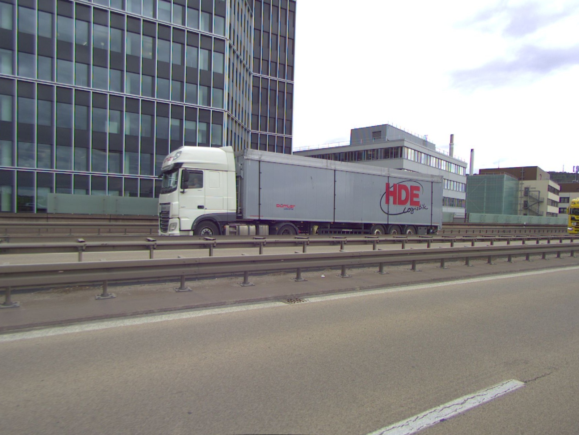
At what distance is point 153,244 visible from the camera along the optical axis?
25.3 ft

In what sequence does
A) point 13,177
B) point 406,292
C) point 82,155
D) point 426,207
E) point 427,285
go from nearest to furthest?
point 406,292 → point 427,285 → point 426,207 → point 13,177 → point 82,155

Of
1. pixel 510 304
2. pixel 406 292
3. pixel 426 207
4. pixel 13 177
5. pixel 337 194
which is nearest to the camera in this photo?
pixel 510 304

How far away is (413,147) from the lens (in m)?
65.6

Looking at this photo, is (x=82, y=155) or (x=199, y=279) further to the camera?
(x=82, y=155)

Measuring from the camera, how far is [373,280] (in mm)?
8213

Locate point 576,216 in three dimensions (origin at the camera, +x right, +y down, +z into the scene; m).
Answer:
(30.63, -0.12, 39.64)

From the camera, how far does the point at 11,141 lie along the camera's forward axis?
33.6 metres

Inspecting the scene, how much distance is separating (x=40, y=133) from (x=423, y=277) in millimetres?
39316

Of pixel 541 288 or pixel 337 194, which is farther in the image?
pixel 337 194

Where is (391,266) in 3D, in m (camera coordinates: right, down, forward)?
(2.82, 1.30, 10.00)

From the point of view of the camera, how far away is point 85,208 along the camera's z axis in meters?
19.1

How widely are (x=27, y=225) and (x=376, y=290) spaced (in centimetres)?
1824

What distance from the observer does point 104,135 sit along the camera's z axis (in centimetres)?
3727

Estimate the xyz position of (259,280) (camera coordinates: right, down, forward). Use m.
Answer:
(-0.64, 1.26, 7.41)

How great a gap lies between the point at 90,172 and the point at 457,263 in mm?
37361

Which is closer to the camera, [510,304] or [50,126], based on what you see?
[510,304]

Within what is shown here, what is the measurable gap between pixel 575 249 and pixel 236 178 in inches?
625

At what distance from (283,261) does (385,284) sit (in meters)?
2.38

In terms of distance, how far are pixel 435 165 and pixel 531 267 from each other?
6760 cm

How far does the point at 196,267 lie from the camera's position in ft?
21.0

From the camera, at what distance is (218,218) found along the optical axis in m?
14.2

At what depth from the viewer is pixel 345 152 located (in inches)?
2720
